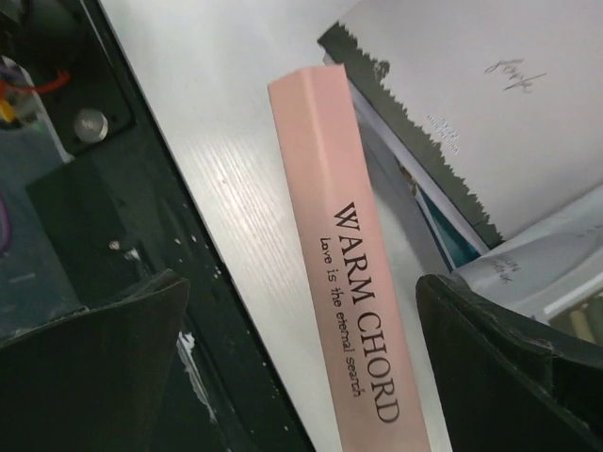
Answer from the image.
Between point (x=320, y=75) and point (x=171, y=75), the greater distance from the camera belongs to point (x=171, y=75).
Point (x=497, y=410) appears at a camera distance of 8.6 centimetres.
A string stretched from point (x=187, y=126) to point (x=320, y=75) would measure 20.5 centimetres.
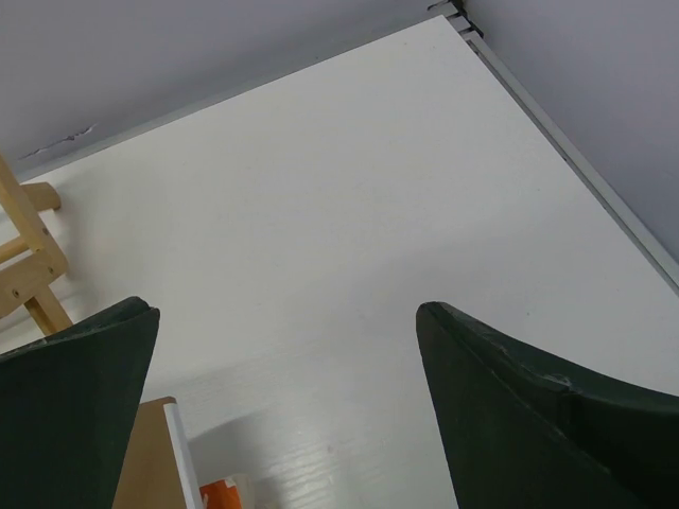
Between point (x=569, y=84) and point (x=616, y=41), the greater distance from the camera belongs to point (x=569, y=84).
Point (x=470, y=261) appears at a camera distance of 37.1 centimetres.
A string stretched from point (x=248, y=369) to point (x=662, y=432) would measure 32.1 centimetres.
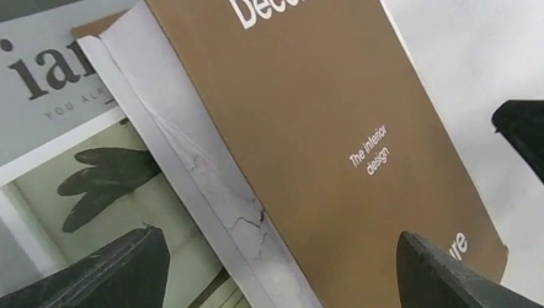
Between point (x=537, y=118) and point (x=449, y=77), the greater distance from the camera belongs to point (x=449, y=77).
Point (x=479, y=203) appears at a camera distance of 30.4 centimetres.
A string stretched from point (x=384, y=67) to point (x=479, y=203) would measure 10.2 centimetres.
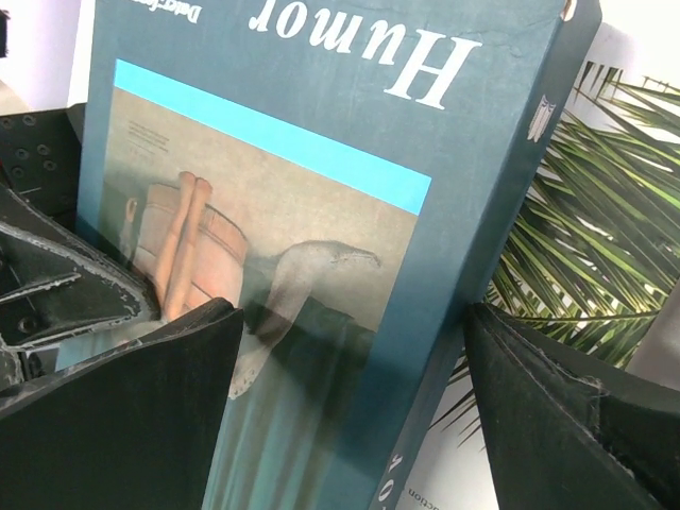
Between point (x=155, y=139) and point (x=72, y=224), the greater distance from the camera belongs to point (x=72, y=224).
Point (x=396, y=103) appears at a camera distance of 11.9 centimetres.
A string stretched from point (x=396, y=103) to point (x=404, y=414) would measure 8.7 centimetres.
